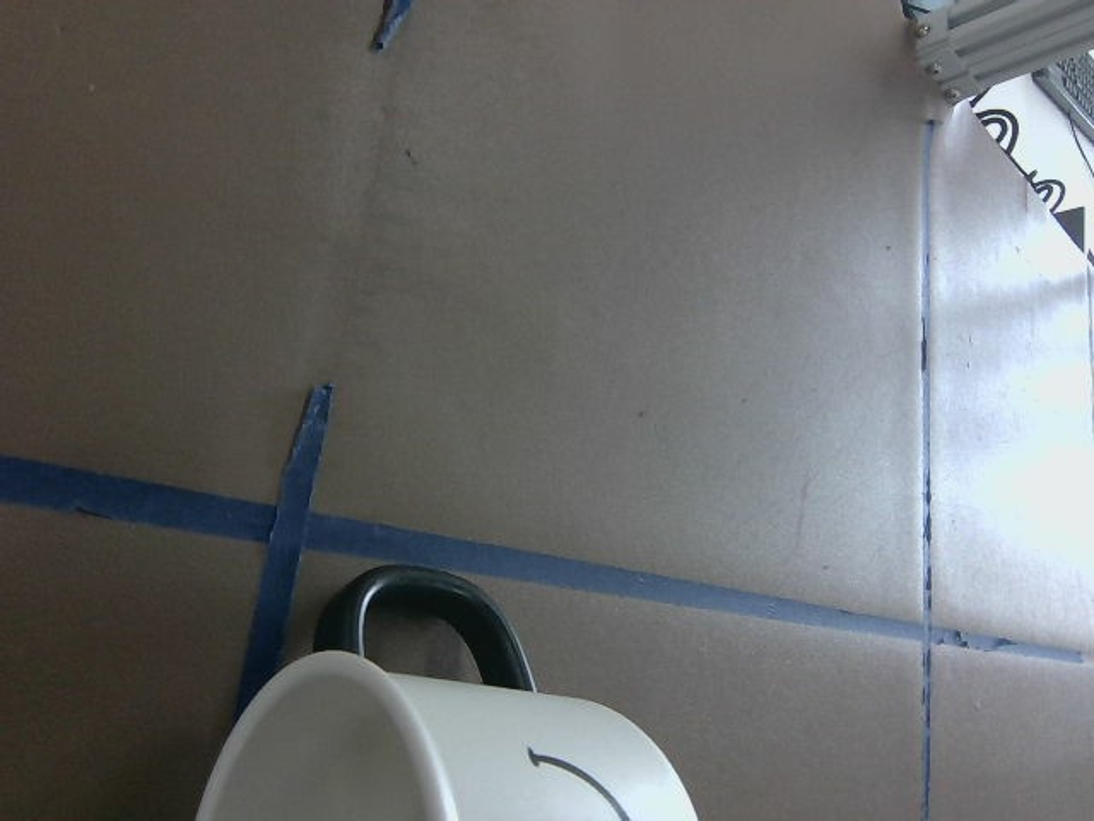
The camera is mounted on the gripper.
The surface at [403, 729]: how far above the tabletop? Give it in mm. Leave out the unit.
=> 71
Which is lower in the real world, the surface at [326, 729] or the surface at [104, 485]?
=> surface at [104, 485]
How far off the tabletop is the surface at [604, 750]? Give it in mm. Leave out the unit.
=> 73
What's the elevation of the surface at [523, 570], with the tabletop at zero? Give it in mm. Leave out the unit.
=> 0
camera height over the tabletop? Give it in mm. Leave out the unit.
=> 203
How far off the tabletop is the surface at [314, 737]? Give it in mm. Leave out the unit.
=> 26
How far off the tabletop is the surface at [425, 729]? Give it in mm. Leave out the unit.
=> 74
